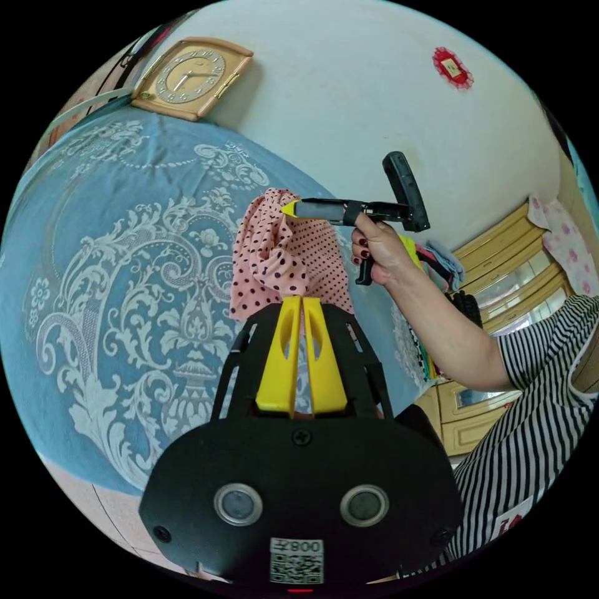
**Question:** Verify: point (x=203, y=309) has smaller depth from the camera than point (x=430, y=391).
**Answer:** Yes.

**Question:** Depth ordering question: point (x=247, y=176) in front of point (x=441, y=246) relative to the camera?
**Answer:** Yes.

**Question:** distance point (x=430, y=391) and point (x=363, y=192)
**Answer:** 219.0 cm.

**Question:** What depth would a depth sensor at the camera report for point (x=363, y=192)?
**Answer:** 109.4 cm.

